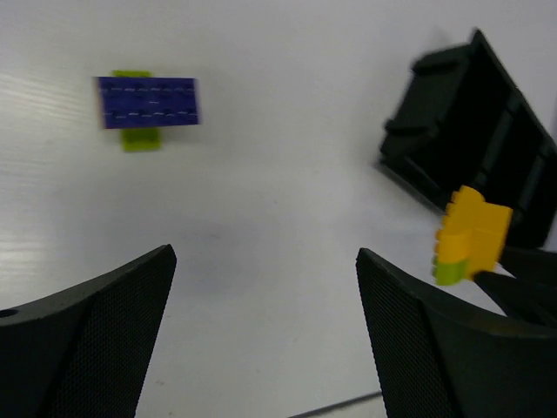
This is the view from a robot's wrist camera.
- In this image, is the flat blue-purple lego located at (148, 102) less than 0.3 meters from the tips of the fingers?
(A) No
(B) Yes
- (B) Yes
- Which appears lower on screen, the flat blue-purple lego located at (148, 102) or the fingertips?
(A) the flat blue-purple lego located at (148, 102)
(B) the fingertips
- (B) the fingertips
